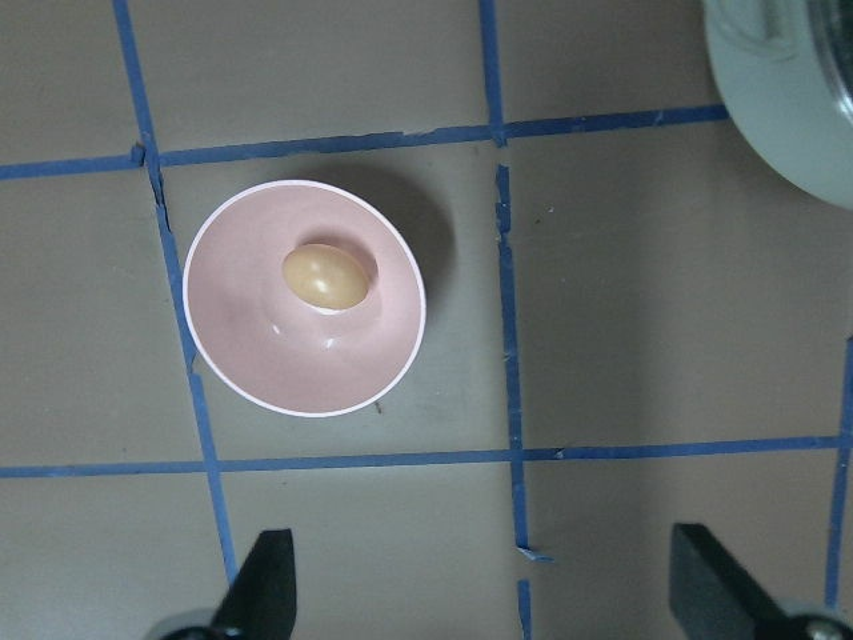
gripper centering move for the egg ... 0.079 m to the left and 0.060 m up
the egg distance to camera ... 0.400 m
